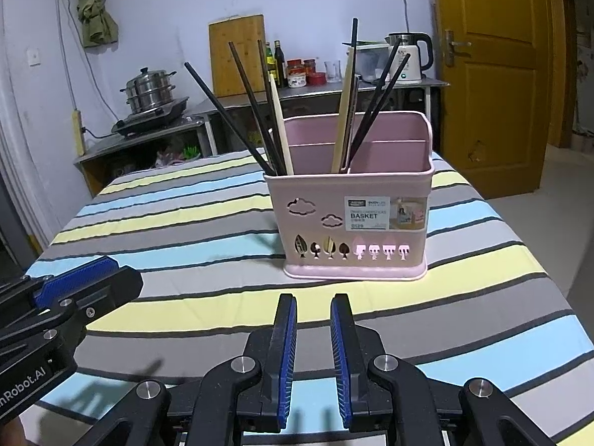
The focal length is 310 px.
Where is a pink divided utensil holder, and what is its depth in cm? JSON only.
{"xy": [358, 223], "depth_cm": 26.7}
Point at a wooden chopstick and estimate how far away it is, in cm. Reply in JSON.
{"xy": [266, 170], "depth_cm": 27.4}
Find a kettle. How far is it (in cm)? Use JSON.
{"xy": [409, 41], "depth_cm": 112.8}
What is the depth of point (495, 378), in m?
0.180
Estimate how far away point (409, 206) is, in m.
0.248
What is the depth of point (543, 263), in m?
1.165
